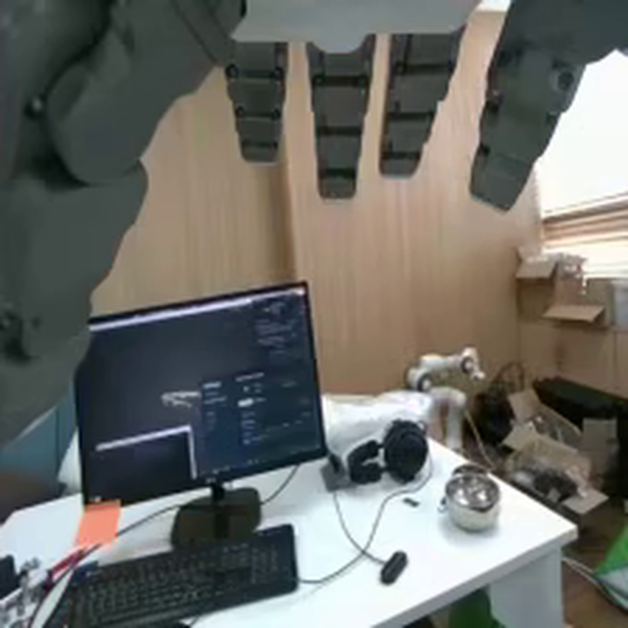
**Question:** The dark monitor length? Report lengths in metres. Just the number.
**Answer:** 0.527

